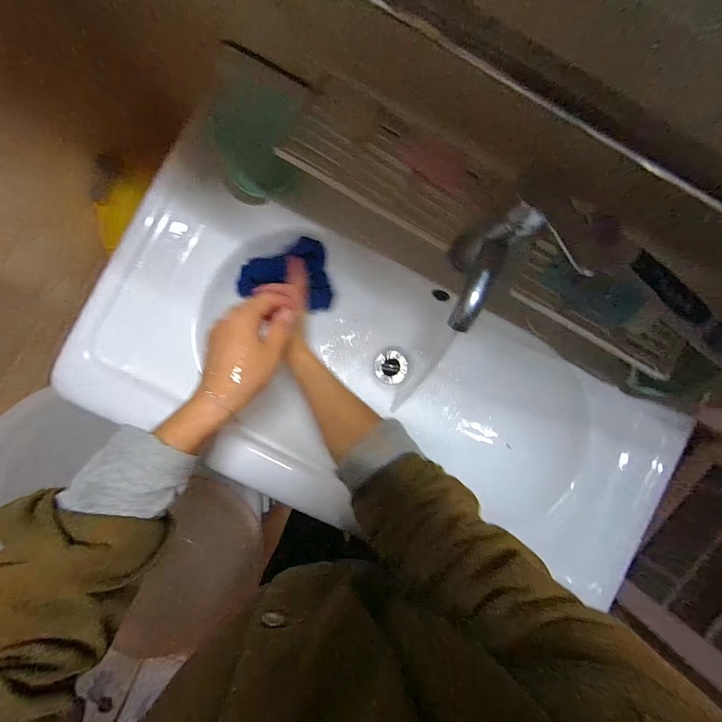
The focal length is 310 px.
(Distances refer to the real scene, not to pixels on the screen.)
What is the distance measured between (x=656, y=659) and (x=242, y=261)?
0.505m

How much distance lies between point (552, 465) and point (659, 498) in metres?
0.124

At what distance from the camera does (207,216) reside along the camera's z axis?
0.401m

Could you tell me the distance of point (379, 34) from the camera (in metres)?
0.300

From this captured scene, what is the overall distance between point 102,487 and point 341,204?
1.278 ft

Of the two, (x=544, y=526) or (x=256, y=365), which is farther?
(x=544, y=526)

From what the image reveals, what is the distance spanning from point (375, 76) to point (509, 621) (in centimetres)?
47.6

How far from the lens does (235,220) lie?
1.342 feet

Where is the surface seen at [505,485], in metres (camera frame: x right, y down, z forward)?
(0.237, 0.204, 0.511)

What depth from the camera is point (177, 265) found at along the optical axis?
0.401 m

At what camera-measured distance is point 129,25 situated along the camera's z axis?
469mm

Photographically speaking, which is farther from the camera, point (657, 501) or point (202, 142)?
point (657, 501)

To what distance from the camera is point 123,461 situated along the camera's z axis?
0.228 metres

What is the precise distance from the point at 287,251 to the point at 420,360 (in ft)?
0.915

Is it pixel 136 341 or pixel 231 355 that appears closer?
pixel 231 355

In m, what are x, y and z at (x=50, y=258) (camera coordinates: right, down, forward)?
(-0.539, -0.177, 0.541)

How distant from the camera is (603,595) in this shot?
39.7 cm

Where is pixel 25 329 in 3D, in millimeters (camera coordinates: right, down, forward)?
(-589, -56, 547)

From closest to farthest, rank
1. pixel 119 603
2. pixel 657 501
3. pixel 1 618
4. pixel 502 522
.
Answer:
pixel 1 618 → pixel 119 603 → pixel 657 501 → pixel 502 522

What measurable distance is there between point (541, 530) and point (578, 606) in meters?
0.331

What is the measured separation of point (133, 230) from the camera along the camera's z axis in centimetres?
37.7

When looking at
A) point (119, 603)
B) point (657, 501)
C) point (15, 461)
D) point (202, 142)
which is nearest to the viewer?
point (119, 603)

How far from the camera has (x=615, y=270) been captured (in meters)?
0.334
